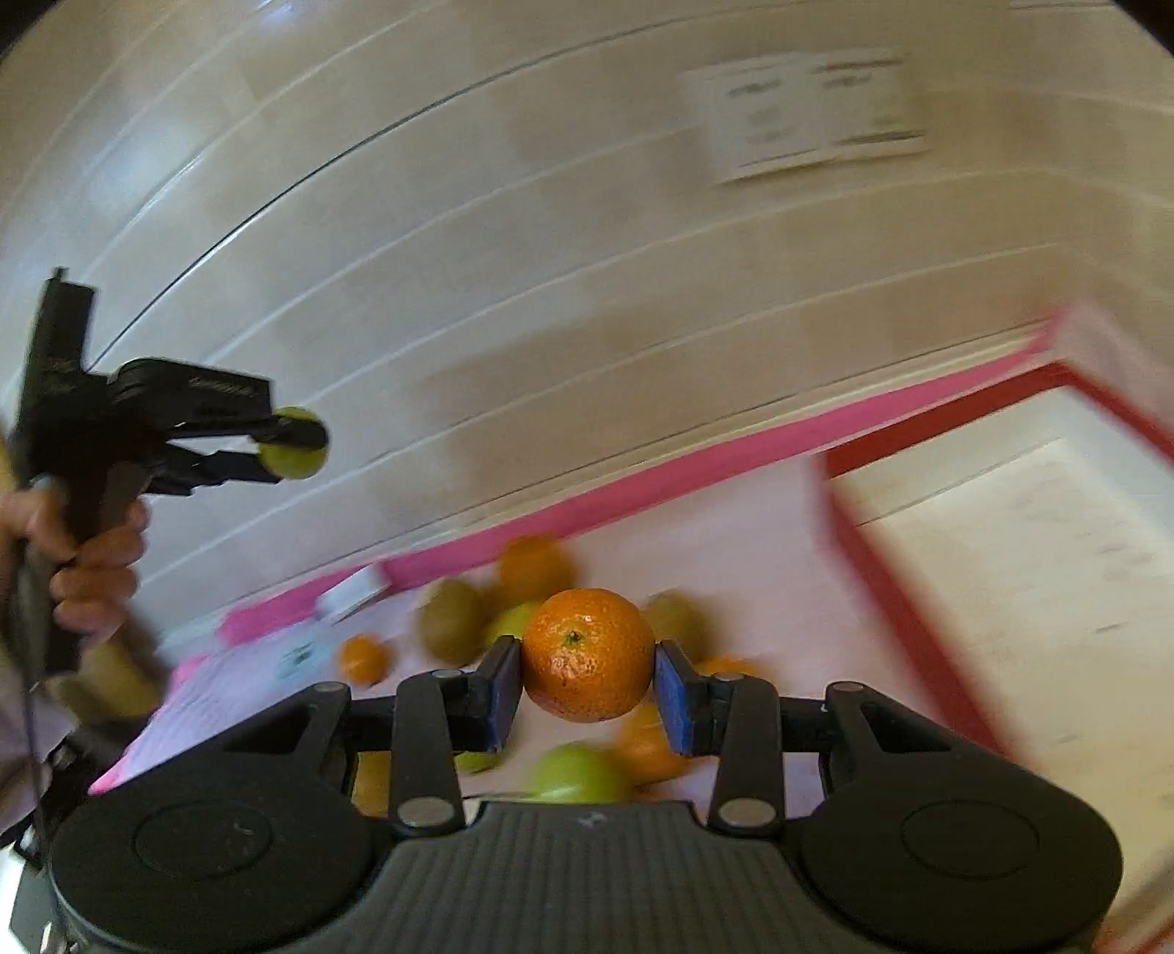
the mandarin est. width: 32 mm
less depth (the red-rimmed box vs the pink mat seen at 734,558): The red-rimmed box
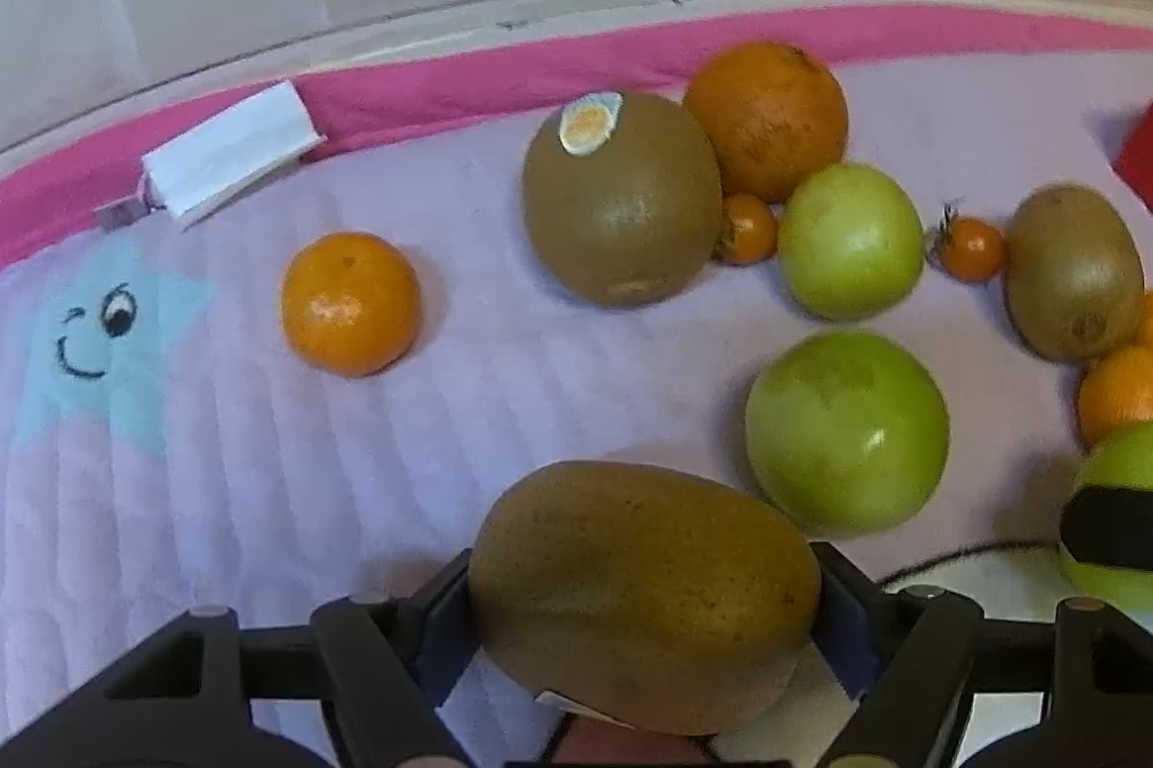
the brown kiwi seen at 643,593 est. width: 61 mm
less depth (the brown kiwi seen at 643,593 vs the lone mandarin): The brown kiwi
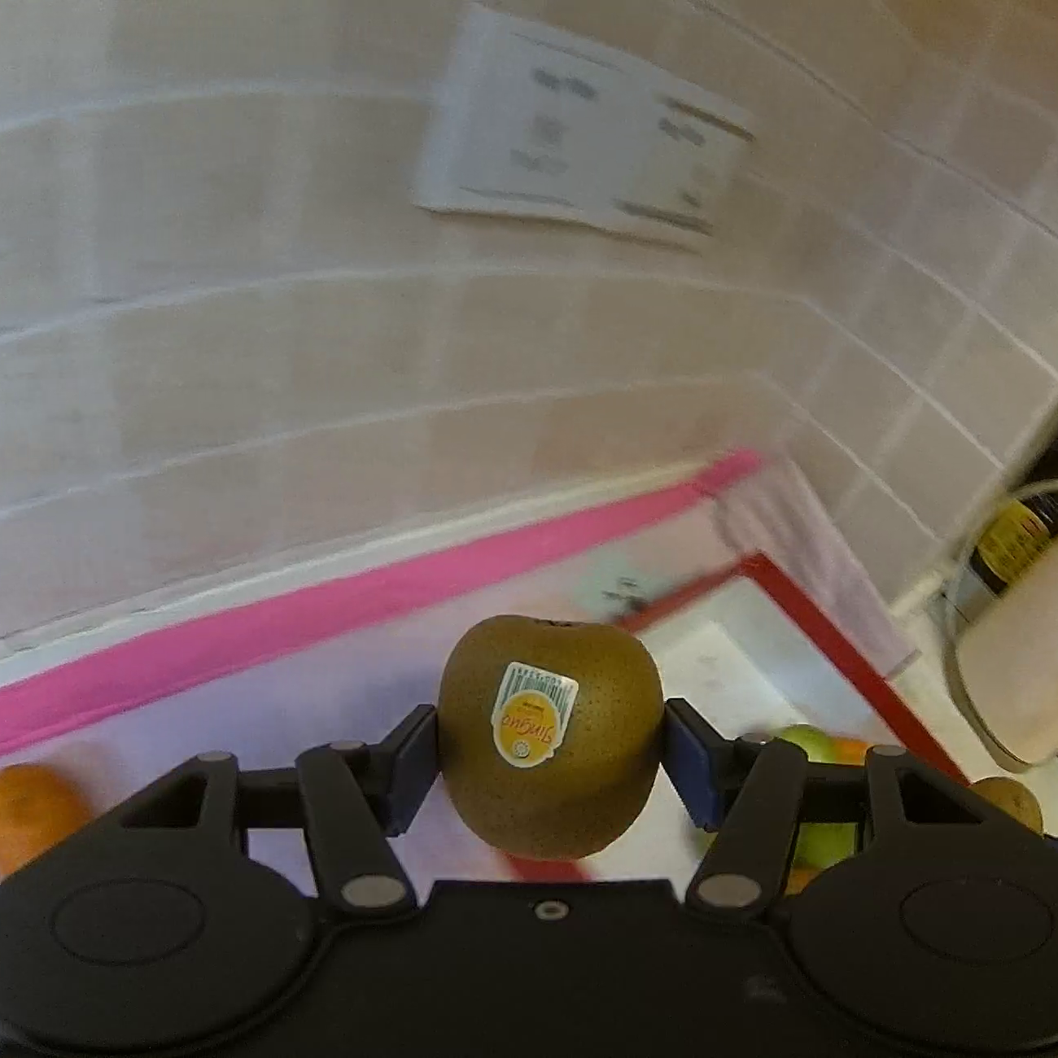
the stickered kiwi est. width: 48 mm
